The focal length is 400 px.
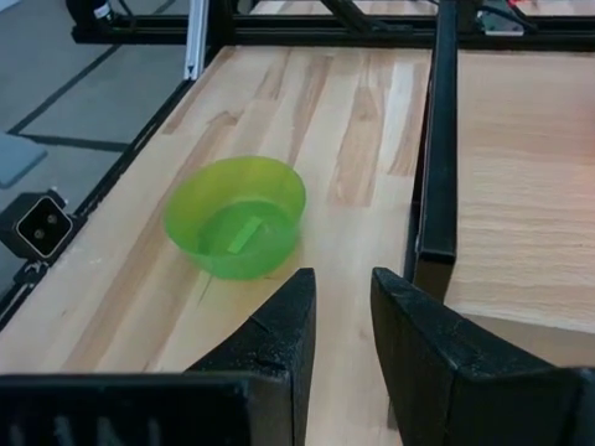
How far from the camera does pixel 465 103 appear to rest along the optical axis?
8.85 inches

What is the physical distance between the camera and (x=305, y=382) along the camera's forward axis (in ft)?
0.269

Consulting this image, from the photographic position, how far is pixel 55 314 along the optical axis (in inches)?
13.32

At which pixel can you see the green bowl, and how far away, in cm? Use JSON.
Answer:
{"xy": [233, 217], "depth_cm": 38.9}

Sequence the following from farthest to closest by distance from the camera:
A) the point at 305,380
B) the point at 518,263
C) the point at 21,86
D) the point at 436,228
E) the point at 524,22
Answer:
the point at 21,86
the point at 524,22
the point at 518,263
the point at 436,228
the point at 305,380

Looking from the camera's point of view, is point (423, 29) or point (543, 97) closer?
point (543, 97)

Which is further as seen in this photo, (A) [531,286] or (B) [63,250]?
(B) [63,250]

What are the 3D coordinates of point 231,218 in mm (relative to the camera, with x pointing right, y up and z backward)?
(-63, 4, -389)

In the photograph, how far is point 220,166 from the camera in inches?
14.96

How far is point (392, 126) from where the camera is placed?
0.466 m

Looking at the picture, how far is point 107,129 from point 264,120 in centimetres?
198.0

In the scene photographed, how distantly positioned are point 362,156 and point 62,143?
85.92 inches

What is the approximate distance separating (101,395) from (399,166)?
0.411 m

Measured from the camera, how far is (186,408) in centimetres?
3.4

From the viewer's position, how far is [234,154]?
1.513 feet

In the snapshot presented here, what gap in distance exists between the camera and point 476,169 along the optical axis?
188 millimetres

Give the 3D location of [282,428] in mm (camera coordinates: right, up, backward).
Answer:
(-2, -26, -51)

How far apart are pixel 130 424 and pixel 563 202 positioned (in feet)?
0.616
